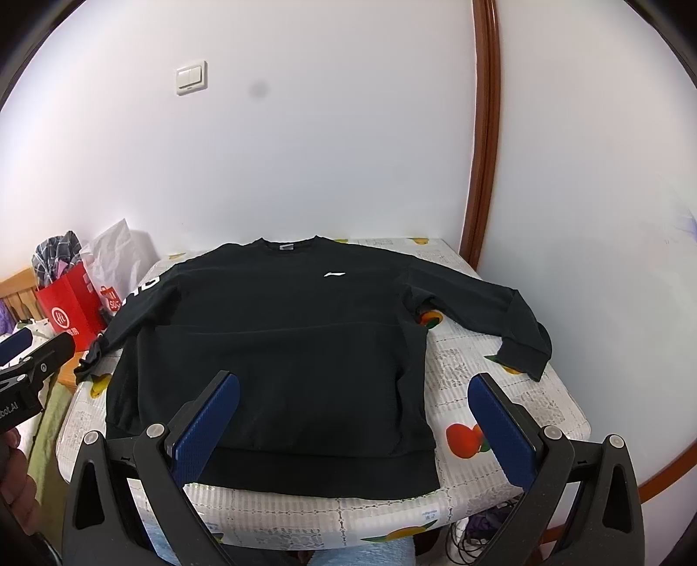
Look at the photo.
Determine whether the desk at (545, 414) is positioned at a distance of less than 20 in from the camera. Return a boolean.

True

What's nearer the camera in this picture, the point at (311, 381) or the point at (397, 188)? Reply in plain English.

The point at (311, 381), it seems.

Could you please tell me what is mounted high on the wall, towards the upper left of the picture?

A white light switch

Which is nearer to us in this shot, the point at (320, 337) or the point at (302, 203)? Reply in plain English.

Looks like the point at (320, 337).

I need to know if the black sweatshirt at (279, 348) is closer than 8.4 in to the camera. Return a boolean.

False

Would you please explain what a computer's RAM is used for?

RAM temporarily holds the data and programs that a computer is currently using.

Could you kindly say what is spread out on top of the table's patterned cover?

A black sweatshirt

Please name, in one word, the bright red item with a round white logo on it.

Bag

